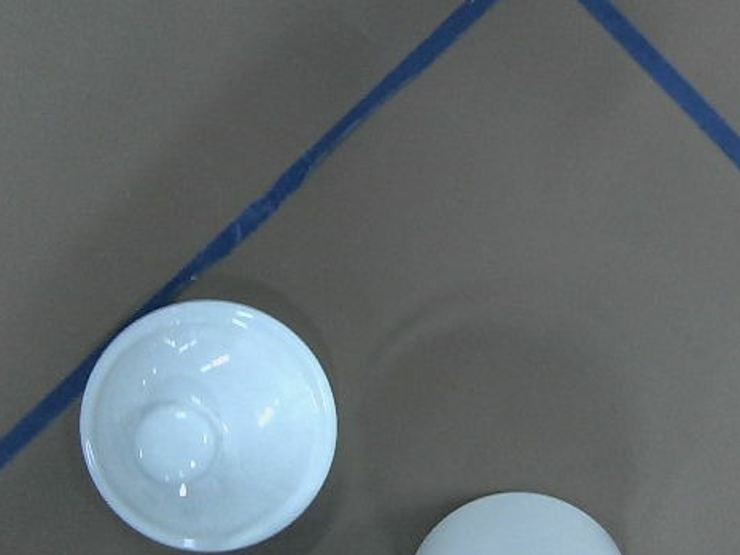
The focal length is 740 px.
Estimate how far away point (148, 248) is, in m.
0.312
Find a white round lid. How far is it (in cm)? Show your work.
Location: (209, 426)
Edge pixels: (80, 426), (334, 426)
Span in pixels = 334 - 80 = 254 px
Physical span ≈ 10.2 cm
Distance = focal length * physical span / span in pixels = 740 * 10.2 / 254 = 29.7 cm
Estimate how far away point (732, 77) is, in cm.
30.0
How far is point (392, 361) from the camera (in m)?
0.310
